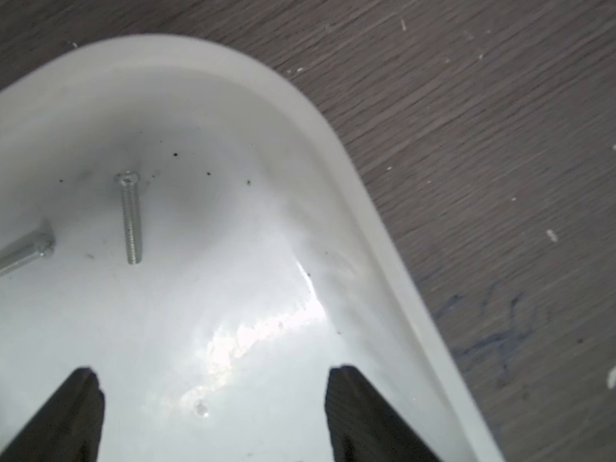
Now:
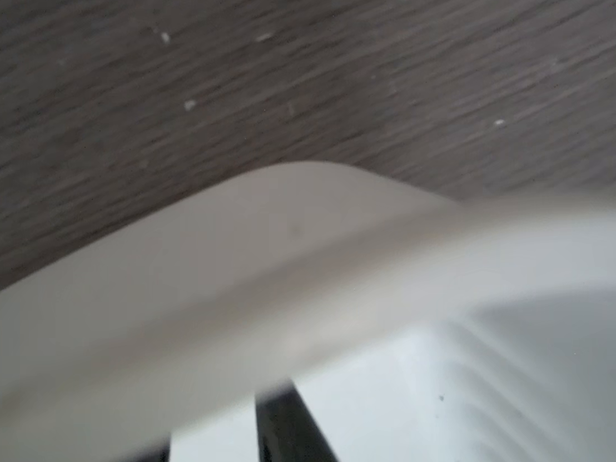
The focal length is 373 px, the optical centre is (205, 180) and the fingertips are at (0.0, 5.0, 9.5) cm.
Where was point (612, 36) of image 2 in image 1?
[364, 4]
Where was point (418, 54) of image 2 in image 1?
[232, 34]
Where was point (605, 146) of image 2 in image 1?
[385, 76]
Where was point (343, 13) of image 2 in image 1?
[179, 16]
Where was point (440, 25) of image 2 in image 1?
[242, 15]
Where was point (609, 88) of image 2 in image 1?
[373, 37]
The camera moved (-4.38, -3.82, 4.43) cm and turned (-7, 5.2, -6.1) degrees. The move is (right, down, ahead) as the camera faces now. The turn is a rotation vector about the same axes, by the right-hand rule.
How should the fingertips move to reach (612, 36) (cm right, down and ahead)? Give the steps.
Match in image 1: (364, 4)
Lens distortion: small
Without the rotation = (364, 4) rotated by (7, -5.2, 6.1) degrees = (355, -30)
Parallax in x = 355 - 612 = -257 px
Pixels from centre = 355 - 205 = 150 px
Depth = (focal length × move right - pixels from centre × move ahead) / parallax = (373 × (-4.38) - 150 × 4.43) / (-257) = (-1633.74 - 664.5) / (-257) = -2298.24 / (-257) = 8.9 cm
Right of the camera ≈ 9.8 cm
Down from the camera ≈ -3.2 cm
Offset = (right, down, depth) - fingertips = (9.8, -3.2, 8.9) - (0.0, 5.0, 9.5) = (9.8, -8.2, -0.6) cm
Between the fingers? no
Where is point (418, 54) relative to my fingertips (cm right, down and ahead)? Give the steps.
Match in image 1: (232, 34)
Lens distortion: small
Without the rotation = (232, 34) rotated by (7, -5.2, 6.1) degrees = (217, -18)
Parallax in x = 217 - 418 = -201 px
Pixels from centre = 217 - 205 = 12 px
Depth = (focal length × move right - pixels from centre × move ahead) / parallax = (373 × (-4.38) - 12 × 4.43) / (-201) = (-1633.74 - 53.16) / (-201) = -1686.9 / (-201) = 8.4 cm
Right of the camera ≈ 4.8 cm
Down from the camera ≈ -2.6 cm
Offset = (right, down, depth) - fingertips = (4.8, -2.6, 8.4) - (0.0, 5.0, 9.5) = (4.8, -7.6, -1.1) cm
Between the fingers? no
